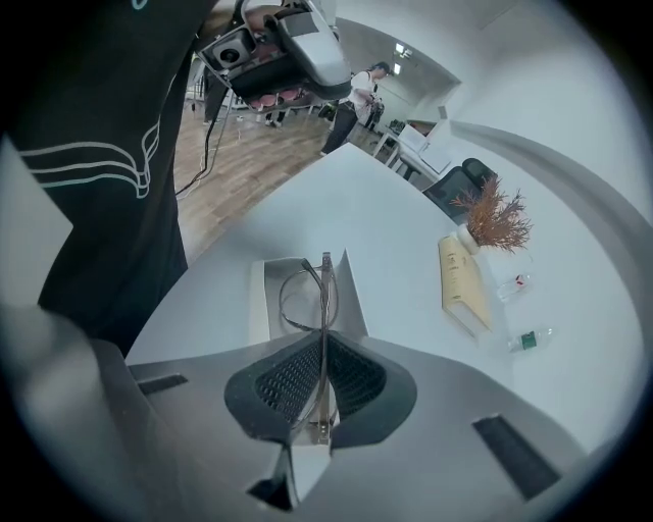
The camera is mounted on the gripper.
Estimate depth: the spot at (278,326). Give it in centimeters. The camera is 13.2 cm from the spot at (278,326).
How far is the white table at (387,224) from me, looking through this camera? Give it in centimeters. I'd estimate 30.5 cm.
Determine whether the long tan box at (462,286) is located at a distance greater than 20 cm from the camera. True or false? true
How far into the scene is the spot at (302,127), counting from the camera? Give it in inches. Estimated at 100.6 in.
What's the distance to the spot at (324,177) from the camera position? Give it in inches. Maybe 11.9 in.
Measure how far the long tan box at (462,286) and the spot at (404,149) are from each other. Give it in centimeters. They're about 176.6 cm apart.
